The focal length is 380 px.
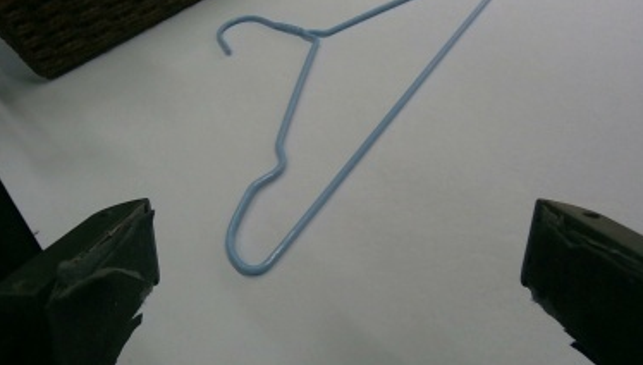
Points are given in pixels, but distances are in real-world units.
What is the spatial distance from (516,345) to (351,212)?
0.10m

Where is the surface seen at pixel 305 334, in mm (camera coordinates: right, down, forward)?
(-7, 69, 167)

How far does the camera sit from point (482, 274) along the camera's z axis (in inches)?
7.00

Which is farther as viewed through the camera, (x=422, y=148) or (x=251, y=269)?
(x=422, y=148)

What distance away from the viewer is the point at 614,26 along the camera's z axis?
0.29m

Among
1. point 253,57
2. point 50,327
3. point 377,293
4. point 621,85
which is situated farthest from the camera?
point 253,57

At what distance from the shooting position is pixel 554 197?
20.1cm

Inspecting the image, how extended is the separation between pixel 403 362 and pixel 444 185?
3.90 inches

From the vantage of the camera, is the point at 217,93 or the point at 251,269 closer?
the point at 251,269

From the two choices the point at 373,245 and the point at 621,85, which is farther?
the point at 621,85

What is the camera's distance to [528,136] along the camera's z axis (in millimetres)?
229

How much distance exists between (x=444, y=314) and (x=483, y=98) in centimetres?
15.3

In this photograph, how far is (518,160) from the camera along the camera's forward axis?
218 millimetres

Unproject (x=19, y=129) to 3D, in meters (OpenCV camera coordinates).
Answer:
(-0.241, -0.042, 0.286)

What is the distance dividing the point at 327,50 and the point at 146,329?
242mm

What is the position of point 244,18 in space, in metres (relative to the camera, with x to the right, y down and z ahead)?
(-0.074, -0.159, 0.360)

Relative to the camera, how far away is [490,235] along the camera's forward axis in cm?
19.0

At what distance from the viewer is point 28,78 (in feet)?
1.09

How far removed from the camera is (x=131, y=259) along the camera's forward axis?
7.6 cm

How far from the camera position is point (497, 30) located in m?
0.30

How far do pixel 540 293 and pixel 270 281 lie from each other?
0.13m

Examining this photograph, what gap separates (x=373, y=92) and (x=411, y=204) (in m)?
0.10

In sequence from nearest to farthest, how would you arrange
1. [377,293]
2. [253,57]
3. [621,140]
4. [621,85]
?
[377,293], [621,140], [621,85], [253,57]
